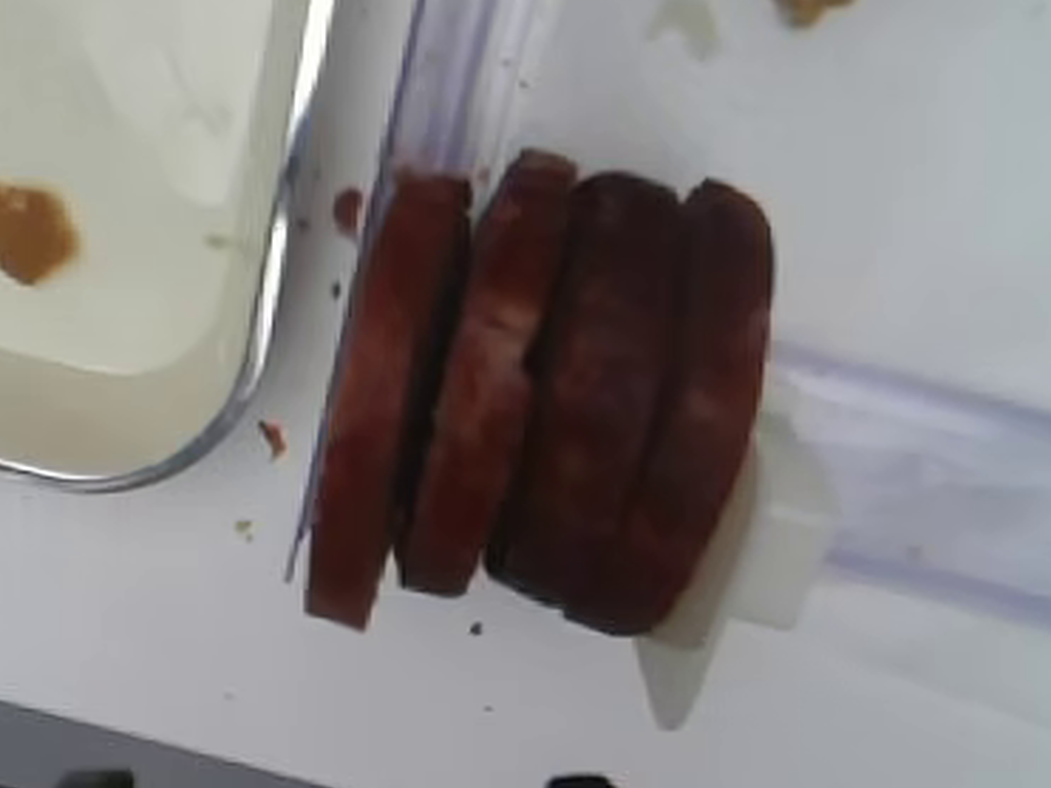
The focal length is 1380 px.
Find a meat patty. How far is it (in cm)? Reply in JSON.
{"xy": [519, 245], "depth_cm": 16.1}
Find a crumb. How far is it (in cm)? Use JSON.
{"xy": [349, 202], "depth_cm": 21.2}
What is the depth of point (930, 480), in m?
0.22
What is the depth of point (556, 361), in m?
0.16
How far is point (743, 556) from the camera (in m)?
0.18
